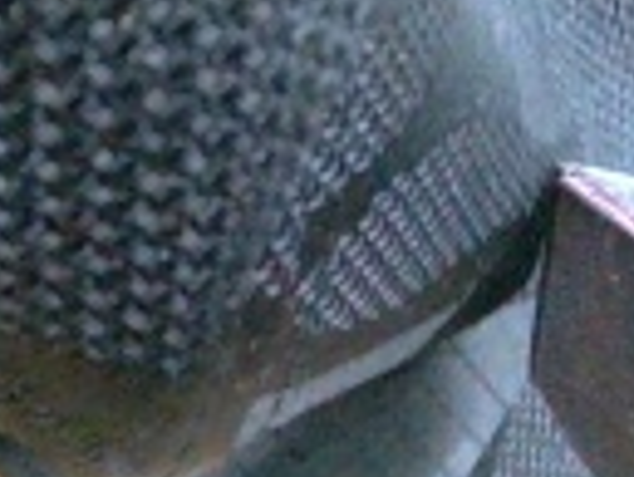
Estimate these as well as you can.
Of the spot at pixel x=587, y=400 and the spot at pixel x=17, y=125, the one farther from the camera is the spot at pixel x=587, y=400.
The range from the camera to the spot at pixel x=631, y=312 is 0.091 m.
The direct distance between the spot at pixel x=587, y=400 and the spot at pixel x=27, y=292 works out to 0.050 m.
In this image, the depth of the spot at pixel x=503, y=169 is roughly 0.095 m.
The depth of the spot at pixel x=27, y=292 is 0.077 m.
